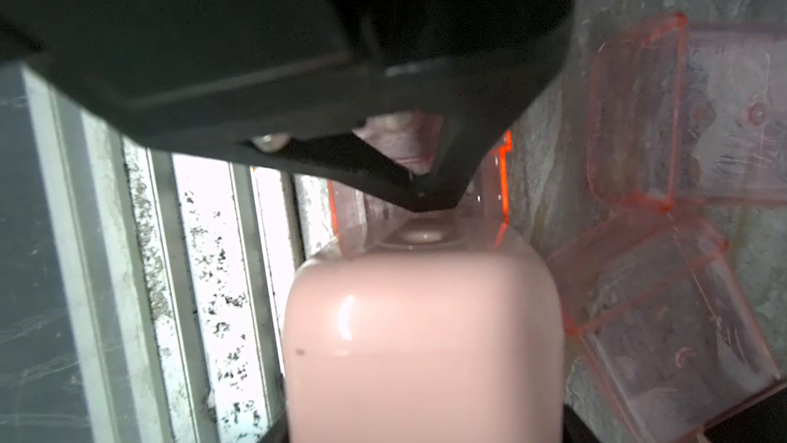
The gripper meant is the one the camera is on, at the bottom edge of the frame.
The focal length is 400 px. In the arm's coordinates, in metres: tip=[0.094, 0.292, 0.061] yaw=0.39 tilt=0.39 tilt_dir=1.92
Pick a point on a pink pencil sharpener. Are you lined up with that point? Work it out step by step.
Pink pencil sharpener: at (420, 348)
Where the gripper would land: (432, 431)
Error right in the image ≈ -0.003 m
Error up in the image ≈ 0.027 m
Image right, in the arm's axes = (cos(yaw), sin(yaw)) = (cos(0.39), sin(0.39)) = (0.925, 0.380)
Image up, in the arm's axes = (-sin(yaw), cos(yaw)) = (-0.380, 0.925)
Move = error right · image right + error up · image up = -0.003 · (0.925, 0.380) + 0.027 · (-0.380, 0.925) = (-0.013, 0.024) m
New position = tip + move = (0.094, 0.292) + (-0.013, 0.024) = (0.081, 0.316) m
Distance to move = √((-0.013)² + 0.024²) = 0.027 m
Lined up (within 0.02 m)? 0.027 ≥ 0.02, so no
